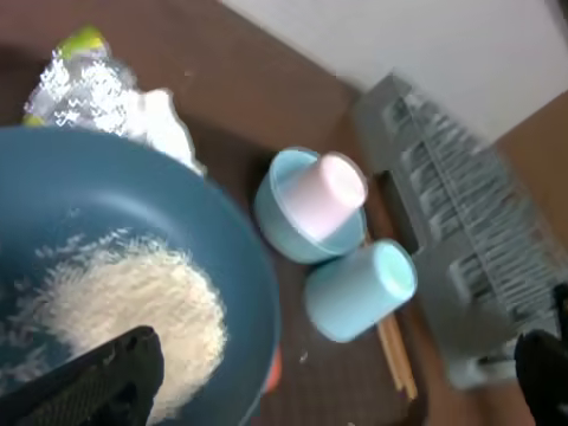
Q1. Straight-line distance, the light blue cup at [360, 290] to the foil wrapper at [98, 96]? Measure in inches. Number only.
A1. 9.7

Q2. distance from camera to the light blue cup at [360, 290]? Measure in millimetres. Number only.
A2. 322

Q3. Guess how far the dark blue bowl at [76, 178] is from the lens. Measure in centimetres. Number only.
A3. 24.5

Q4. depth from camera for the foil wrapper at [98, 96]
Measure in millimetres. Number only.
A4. 274

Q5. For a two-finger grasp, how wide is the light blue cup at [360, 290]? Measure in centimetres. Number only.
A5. 6.4

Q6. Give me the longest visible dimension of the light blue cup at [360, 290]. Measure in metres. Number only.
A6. 0.108

